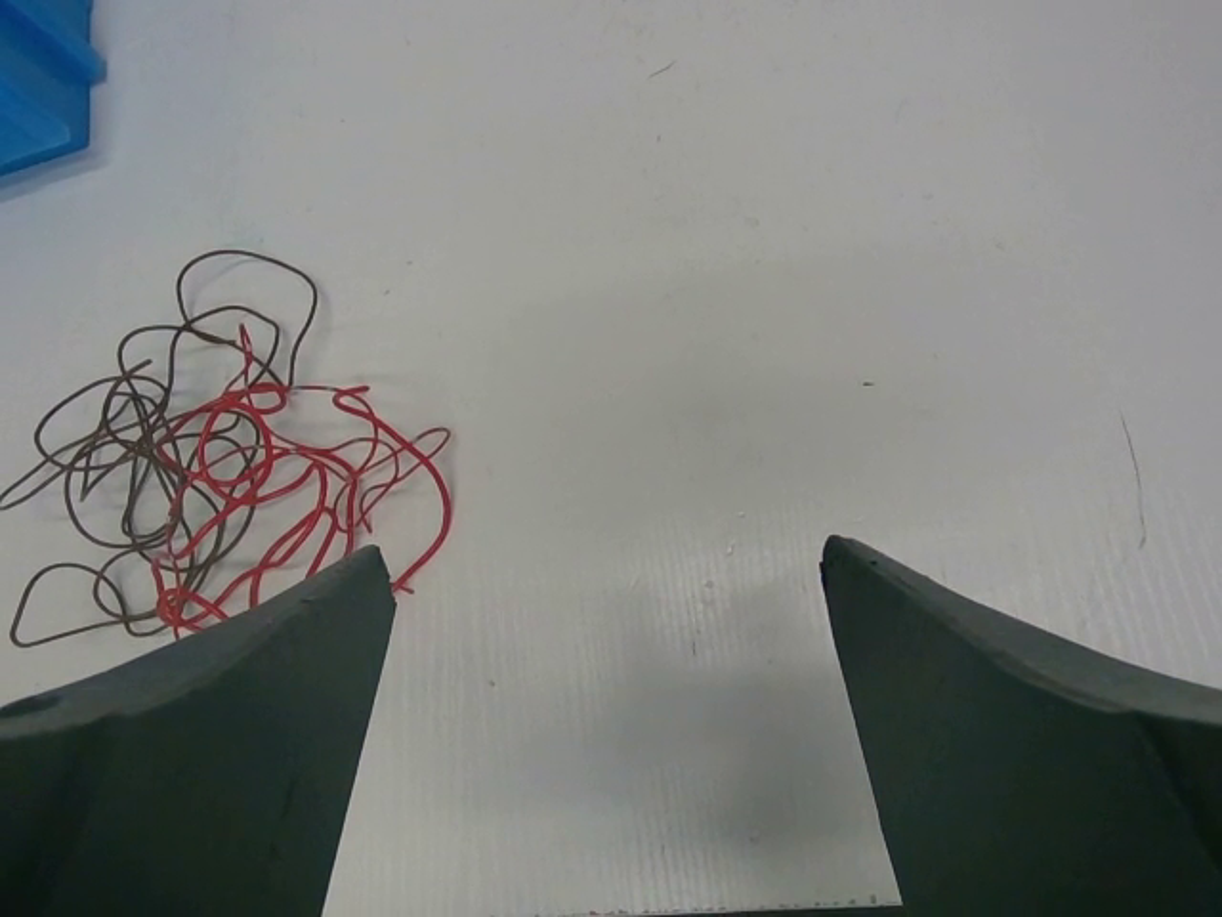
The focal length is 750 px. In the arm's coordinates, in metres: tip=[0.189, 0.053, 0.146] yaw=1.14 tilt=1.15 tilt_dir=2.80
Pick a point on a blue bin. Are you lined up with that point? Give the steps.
Blue bin: at (52, 65)
Going straight down, the gripper lands at: (678, 605)
Gap right in the picture: about -0.319 m
Gap up in the picture: about 0.280 m
Picture right, in the arm's axes = (cos(yaw), sin(yaw)) = (cos(1.14), sin(1.14)) = (0.418, 0.909)
Picture up, in the arm's axes = (-sin(yaw), cos(yaw)) = (-0.909, 0.418)
Move = gap right * picture right + gap up * picture up = -0.319 * (0.418, 0.909) + 0.280 * (-0.909, 0.418) = (-0.388, -0.173) m
Goal = tip + move = (0.189, 0.053) + (-0.388, -0.173) = (-0.199, -0.120) m
Length of the move = sqrt((-0.388)^2 + (-0.173)^2) = 0.425 m
Lined up (within 0.02 m)? 0.425 >= 0.02, so no
